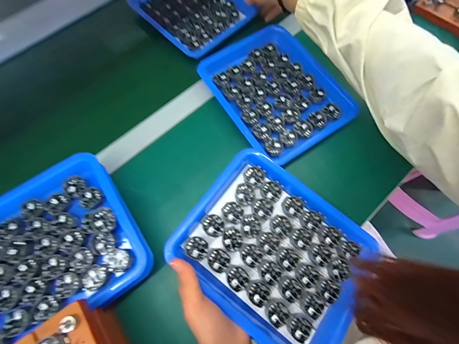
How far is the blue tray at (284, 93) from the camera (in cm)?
40.9
